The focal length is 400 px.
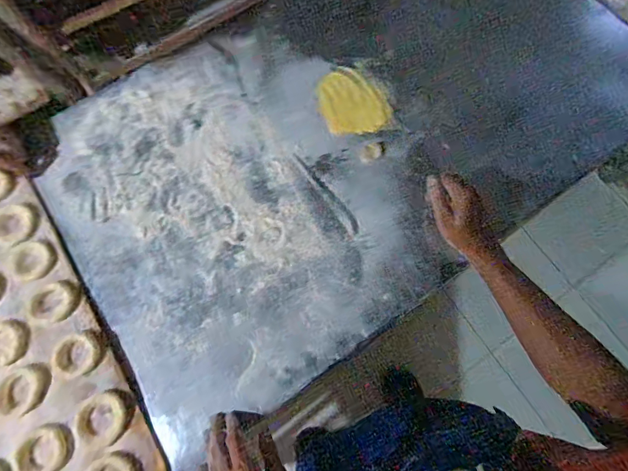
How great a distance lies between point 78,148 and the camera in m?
0.72

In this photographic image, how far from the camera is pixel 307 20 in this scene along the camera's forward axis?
0.70m

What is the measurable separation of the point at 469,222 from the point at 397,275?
133 mm

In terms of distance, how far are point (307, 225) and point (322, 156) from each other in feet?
0.40

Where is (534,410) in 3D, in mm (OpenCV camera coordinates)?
(275, 217, 467)

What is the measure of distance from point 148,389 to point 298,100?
0.50m

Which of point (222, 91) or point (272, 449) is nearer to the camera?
point (272, 449)

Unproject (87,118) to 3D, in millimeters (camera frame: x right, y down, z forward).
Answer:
(-385, -205, 741)

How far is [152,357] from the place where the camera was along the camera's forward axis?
614 mm

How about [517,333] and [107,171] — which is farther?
[107,171]

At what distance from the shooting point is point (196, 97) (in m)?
0.73

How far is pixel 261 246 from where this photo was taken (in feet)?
2.08

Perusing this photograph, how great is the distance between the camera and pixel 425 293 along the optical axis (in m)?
0.57

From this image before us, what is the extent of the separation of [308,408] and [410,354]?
0.513 ft

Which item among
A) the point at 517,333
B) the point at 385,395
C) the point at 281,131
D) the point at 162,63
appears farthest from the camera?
the point at 162,63

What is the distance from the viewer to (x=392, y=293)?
0.58 meters

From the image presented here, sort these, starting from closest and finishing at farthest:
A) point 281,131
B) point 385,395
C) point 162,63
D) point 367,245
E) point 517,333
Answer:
point 517,333, point 385,395, point 367,245, point 281,131, point 162,63

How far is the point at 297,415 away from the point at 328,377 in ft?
0.20

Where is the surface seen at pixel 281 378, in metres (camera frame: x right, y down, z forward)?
(-0.040, 0.198, 0.572)

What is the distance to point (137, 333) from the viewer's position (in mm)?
625

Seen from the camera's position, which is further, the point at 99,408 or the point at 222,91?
the point at 222,91

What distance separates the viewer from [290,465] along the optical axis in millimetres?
517

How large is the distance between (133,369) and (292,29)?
2.005 ft
